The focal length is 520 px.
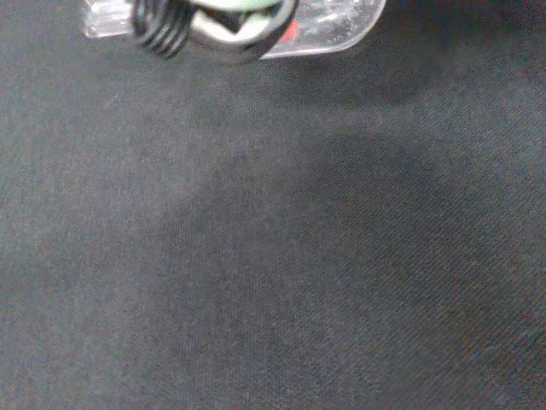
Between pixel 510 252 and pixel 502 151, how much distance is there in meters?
0.026

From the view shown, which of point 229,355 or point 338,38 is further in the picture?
point 338,38

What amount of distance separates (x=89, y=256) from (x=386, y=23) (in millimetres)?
108

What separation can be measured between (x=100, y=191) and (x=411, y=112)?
0.090 meters

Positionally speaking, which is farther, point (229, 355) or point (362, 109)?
point (362, 109)

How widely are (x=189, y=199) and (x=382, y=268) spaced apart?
0.056 meters

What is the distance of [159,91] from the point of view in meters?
0.170

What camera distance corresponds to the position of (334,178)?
0.425ft

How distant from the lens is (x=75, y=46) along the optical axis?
20.1cm

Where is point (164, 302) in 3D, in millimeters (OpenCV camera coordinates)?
(-26, 23, 124)

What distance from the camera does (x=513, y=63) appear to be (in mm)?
134

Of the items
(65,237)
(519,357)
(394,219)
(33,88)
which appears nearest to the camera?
(519,357)

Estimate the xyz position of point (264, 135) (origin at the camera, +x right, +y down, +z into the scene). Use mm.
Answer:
(-3, -20, 145)

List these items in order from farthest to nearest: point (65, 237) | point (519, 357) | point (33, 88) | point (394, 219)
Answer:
1. point (33, 88)
2. point (65, 237)
3. point (394, 219)
4. point (519, 357)

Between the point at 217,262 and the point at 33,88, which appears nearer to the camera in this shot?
the point at 217,262

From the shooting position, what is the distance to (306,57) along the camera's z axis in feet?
0.520

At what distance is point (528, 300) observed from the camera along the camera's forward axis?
100 mm

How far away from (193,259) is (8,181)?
3.08 inches

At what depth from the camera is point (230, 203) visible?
0.443 ft

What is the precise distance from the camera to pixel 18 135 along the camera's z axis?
0.179m

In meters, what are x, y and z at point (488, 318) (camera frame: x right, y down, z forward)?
(0.041, 0.022, 0.101)

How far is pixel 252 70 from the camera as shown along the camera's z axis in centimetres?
16.3
